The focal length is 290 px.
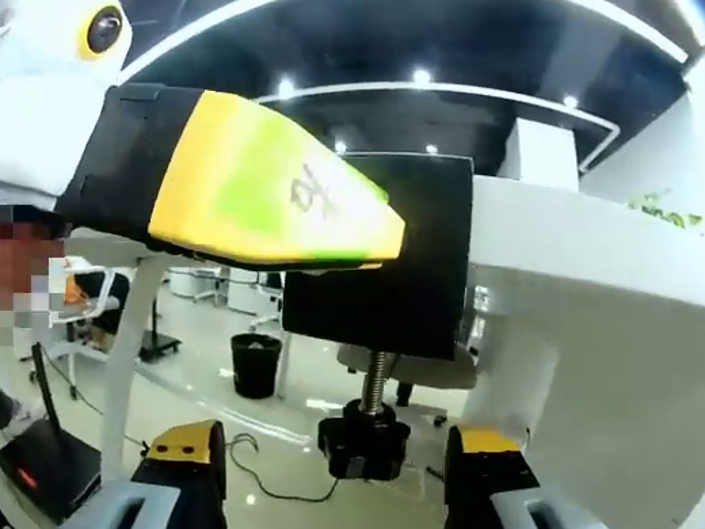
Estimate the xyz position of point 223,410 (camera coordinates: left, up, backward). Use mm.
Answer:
(576, -645, -1066)

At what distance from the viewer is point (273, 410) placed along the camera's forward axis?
1164mm

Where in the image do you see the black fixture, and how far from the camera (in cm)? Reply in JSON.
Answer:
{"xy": [399, 267], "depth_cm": 7.3}

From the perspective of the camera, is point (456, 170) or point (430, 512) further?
point (430, 512)

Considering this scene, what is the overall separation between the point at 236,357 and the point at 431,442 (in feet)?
3.283

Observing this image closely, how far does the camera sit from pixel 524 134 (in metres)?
2.522

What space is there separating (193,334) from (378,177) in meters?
2.432

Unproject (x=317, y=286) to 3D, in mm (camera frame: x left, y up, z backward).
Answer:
(10, -6, -79)

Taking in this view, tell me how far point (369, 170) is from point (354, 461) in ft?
0.314

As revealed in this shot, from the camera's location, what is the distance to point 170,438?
2.76 inches

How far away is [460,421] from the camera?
120.1 centimetres

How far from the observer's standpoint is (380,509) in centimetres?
62.5

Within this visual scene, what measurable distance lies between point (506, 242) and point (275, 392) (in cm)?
149.6

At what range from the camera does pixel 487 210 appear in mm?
69

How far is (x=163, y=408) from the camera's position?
3.071 ft

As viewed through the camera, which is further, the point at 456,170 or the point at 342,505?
the point at 342,505

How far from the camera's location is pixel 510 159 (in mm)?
2970

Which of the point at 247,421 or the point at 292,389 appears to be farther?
the point at 292,389
